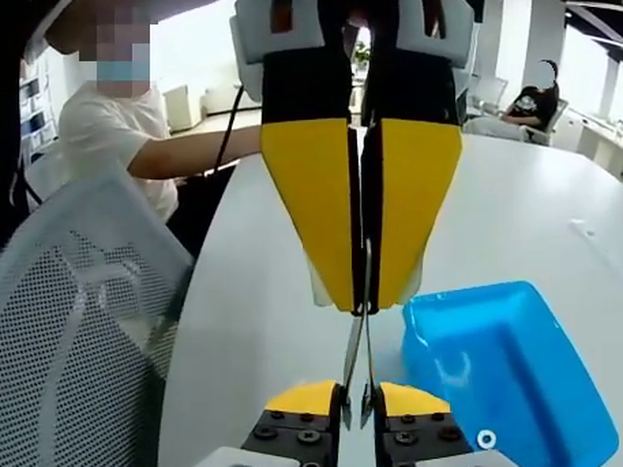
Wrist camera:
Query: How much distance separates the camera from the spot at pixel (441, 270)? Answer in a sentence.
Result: The spot at pixel (441, 270) sits about 0.28 meters away.
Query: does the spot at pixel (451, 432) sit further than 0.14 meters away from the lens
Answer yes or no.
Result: No
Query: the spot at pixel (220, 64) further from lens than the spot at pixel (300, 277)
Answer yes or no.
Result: Yes
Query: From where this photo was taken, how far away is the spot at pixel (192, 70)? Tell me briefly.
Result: About 3.56 meters.
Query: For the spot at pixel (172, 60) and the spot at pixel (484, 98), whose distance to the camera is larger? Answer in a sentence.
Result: It would be the spot at pixel (172, 60).
